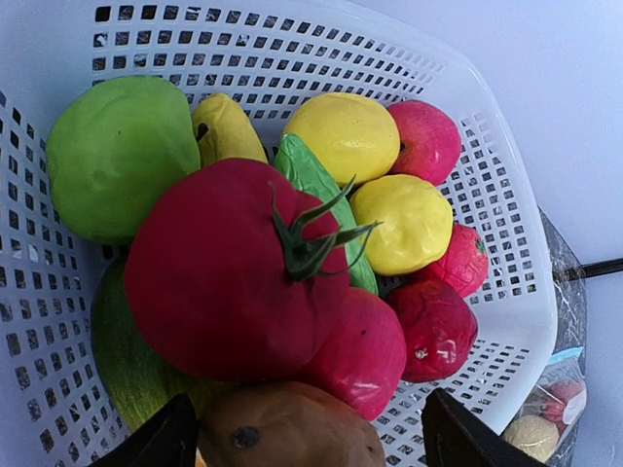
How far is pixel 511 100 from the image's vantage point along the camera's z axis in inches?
15.40

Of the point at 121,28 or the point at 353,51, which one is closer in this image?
the point at 121,28

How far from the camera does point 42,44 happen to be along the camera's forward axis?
0.09m

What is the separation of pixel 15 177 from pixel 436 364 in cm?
22.3

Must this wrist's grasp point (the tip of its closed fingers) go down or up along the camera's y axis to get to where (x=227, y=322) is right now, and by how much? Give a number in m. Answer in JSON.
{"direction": "up", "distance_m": 0.030}

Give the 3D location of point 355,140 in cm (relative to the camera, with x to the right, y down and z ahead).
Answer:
(3.1, -5.6, 19.2)

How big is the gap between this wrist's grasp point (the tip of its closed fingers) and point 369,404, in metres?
0.05

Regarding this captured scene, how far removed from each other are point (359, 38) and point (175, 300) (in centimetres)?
17.7

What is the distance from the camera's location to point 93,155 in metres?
0.10

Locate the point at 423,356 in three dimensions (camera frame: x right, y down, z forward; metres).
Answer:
(0.069, 0.070, 0.174)

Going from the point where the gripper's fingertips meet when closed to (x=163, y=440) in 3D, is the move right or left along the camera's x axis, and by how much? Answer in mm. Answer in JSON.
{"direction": "left", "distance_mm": 38}

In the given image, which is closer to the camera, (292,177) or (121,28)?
(121,28)

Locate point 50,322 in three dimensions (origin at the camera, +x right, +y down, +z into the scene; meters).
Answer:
(-0.097, 0.034, 0.099)

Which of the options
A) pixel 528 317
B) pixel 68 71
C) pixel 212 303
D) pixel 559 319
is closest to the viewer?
pixel 212 303

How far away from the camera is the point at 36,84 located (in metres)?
0.10

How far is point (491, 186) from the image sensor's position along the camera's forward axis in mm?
253

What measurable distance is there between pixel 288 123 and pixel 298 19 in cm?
6.7

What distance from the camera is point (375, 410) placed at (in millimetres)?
133

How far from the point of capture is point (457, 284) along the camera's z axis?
0.23 meters

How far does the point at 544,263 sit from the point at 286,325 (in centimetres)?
24.3

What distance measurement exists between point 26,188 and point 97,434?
105 millimetres

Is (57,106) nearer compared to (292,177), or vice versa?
(57,106)

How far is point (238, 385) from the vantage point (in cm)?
10.1

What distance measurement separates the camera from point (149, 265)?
8.8cm

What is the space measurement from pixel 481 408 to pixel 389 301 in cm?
9.3

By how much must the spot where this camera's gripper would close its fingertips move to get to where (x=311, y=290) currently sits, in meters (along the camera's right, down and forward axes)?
(0.000, -0.037, 0.011)

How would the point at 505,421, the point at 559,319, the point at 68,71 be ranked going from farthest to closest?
the point at 559,319
the point at 505,421
the point at 68,71
